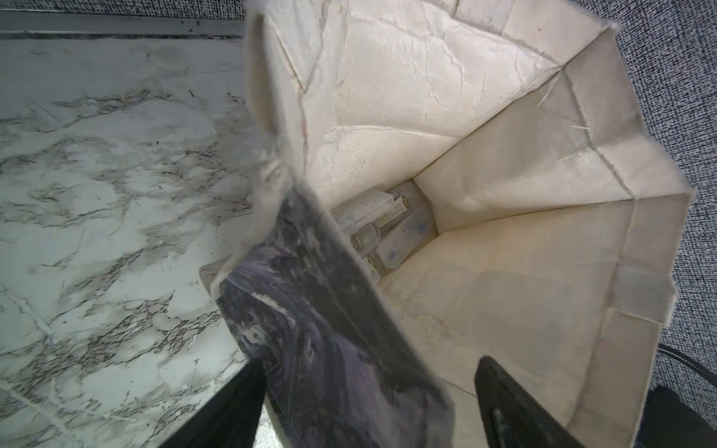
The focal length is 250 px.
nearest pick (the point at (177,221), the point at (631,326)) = The point at (631,326).
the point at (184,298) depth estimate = 279 millimeters.
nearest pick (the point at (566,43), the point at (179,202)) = The point at (566,43).
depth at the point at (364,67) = 147 millimeters.
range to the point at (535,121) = 204 millimeters.
